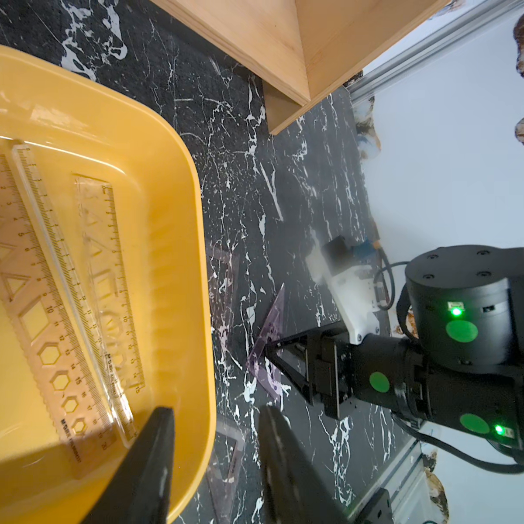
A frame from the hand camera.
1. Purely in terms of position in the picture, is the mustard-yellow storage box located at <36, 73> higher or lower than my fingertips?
Higher.
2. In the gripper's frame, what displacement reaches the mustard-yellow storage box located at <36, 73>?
10.1 cm to the left, 10.0 cm up and 12.5 cm forward.
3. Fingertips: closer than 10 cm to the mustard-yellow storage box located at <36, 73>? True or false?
False.
